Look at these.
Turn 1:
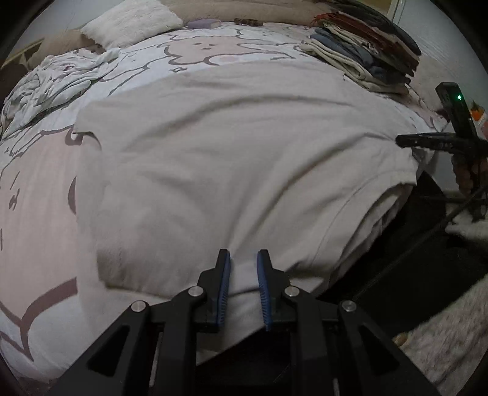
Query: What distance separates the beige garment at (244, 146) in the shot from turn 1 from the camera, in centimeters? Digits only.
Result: 14.5
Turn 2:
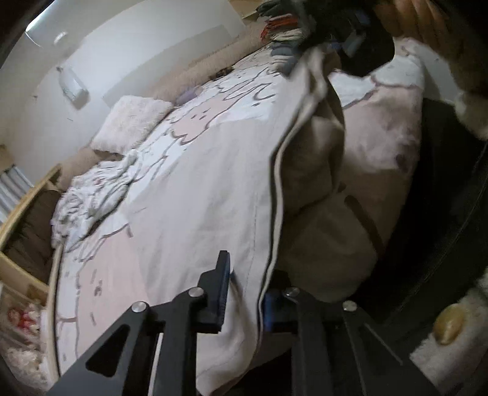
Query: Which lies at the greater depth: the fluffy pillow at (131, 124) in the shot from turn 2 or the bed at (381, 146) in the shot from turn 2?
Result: fluffy pillow
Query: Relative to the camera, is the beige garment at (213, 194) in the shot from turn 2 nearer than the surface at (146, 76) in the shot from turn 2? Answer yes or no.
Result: yes
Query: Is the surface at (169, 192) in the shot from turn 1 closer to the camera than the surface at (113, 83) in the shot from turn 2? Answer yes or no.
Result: yes
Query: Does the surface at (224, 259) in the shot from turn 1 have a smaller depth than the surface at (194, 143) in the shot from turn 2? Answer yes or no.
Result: yes
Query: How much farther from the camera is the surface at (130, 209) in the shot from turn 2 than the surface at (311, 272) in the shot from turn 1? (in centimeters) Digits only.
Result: 17.4
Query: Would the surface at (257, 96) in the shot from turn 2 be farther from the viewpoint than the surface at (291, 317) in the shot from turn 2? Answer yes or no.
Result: yes
